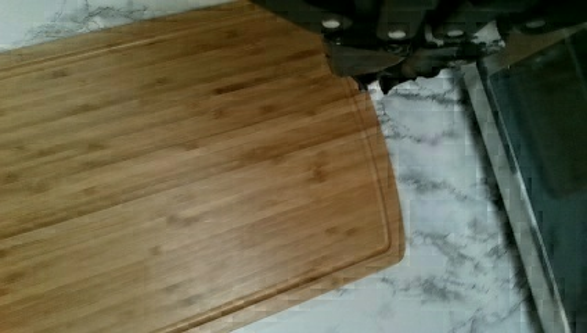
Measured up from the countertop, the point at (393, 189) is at 1.7 centimetres.
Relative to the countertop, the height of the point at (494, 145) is 3.9 centimetres.
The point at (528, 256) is 3.7 centimetres above the countertop.
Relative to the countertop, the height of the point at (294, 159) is 1.8 centimetres.
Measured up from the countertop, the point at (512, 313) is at 0.0 centimetres.
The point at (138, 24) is 1.6 centimetres above the countertop.
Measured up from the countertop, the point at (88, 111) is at 2.0 centimetres.
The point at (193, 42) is 1.9 centimetres above the countertop.
